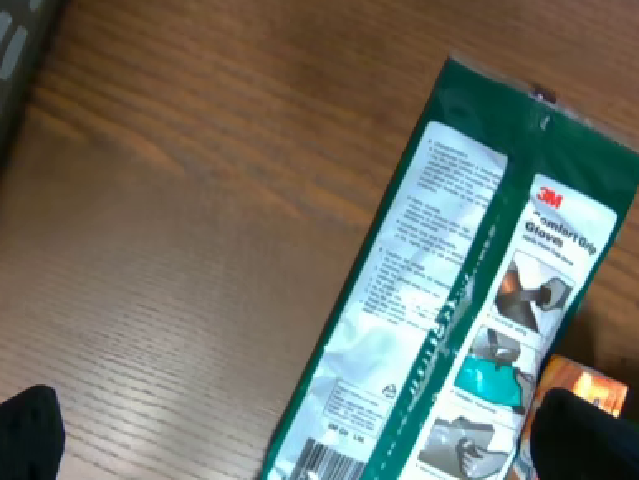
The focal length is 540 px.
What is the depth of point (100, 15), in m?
0.305
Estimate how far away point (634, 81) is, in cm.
32.5
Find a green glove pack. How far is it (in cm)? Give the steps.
Position in the image: (515, 184)
Opposite edges: (344, 287), (537, 374)
Apparent span = sqrt((537 - 344)**2 + (374 - 287)**2) = 212 px
Actual span ~ 12.2 cm
Depth = focal length * actual span / apparent span = 540 * 12.2 / 212 = 31.1 cm
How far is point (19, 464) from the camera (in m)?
0.084
